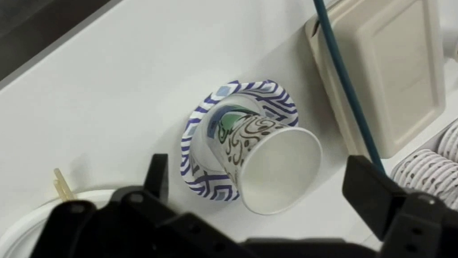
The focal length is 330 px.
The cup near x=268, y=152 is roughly 10.8 centimeters across.
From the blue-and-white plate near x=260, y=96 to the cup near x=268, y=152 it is 10.1 centimeters.
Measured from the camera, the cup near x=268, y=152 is 28.3 centimeters away.
